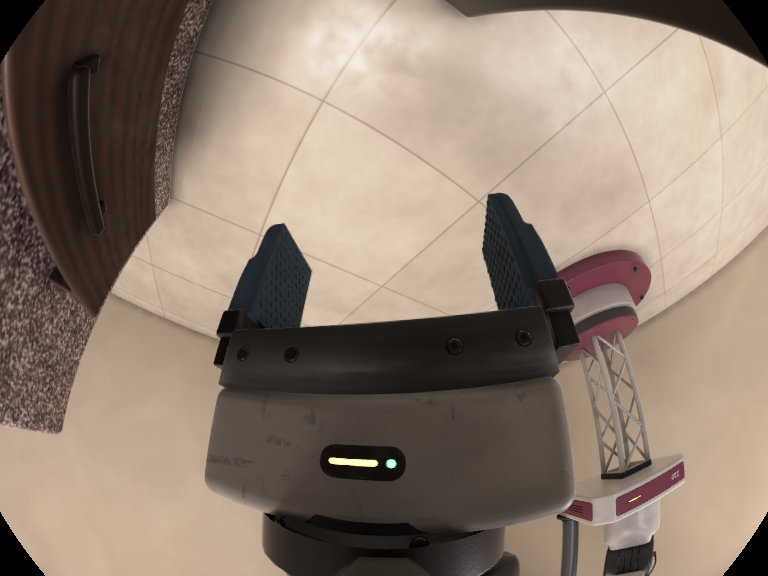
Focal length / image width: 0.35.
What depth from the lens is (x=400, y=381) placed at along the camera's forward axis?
2.34 inches

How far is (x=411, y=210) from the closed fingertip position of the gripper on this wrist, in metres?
0.422

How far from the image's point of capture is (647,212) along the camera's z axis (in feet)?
1.461

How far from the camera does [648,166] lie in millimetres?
348

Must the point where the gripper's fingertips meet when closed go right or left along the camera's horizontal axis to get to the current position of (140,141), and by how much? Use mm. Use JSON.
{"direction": "left", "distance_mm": 260}

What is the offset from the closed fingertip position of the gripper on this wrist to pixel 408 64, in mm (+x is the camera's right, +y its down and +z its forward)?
(34, -303, 168)

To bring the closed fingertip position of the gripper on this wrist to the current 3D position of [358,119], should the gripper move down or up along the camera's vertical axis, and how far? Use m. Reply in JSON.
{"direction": "up", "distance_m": 0.247}

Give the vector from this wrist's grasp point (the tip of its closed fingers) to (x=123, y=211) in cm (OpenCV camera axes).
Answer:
(-30.2, -6.2, 6.6)

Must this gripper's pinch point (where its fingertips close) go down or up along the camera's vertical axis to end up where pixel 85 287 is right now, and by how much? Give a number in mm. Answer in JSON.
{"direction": "down", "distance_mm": 25}

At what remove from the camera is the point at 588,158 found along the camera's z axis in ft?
1.245

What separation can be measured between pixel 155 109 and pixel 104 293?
0.732ft

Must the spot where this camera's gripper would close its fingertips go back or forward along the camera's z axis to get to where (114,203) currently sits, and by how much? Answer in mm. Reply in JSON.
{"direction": "forward", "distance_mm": 42}

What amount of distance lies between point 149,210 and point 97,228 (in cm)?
15.4

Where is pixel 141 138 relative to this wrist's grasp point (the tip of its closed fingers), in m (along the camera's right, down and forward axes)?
(-0.258, -0.132, 0.039)

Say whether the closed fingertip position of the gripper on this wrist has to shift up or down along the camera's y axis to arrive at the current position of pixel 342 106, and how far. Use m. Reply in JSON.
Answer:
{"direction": "up", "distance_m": 0.262}

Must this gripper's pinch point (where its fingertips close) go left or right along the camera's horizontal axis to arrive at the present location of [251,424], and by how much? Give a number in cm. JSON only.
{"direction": "left", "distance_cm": 3.6}

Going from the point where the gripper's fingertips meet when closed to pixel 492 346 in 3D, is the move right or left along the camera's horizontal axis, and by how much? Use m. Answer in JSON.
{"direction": "right", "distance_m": 0.024}

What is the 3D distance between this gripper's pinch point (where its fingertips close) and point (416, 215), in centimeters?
43.0

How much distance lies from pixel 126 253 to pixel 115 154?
153 millimetres

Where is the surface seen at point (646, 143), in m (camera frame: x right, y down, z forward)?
(0.557, -0.306, 0.309)
